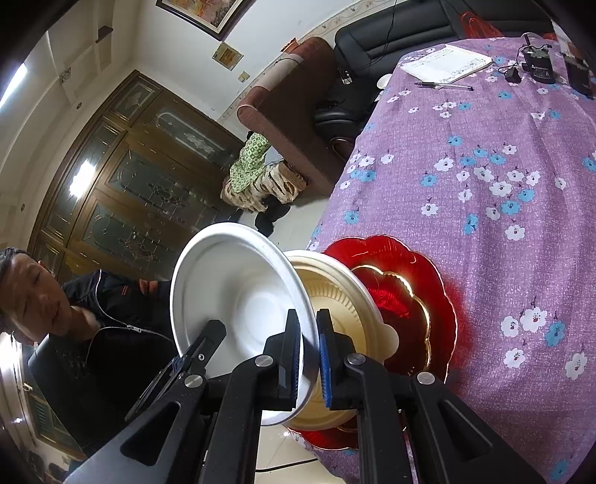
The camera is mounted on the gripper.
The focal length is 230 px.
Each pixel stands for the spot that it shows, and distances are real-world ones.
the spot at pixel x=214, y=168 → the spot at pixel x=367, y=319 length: 319 centimeters
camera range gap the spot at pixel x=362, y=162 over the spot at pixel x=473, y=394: 21 centimeters
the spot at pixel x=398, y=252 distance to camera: 19 centimeters
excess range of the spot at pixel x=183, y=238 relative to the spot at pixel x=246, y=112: 164 centimeters
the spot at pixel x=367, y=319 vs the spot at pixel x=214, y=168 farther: the spot at pixel x=214, y=168
